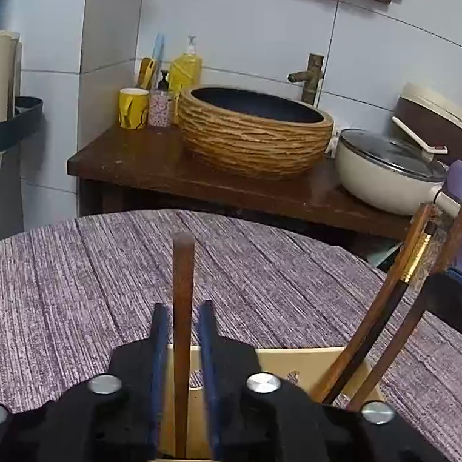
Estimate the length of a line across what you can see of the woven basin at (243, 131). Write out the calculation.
Physical size ≈ 33.5 cm
Edges: (178, 118), (324, 149)
Size in pixels = √((324 − 178)² + (149 − 118)²) = 149 px
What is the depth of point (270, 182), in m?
0.802
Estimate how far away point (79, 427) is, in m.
0.063
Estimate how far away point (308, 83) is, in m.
0.964
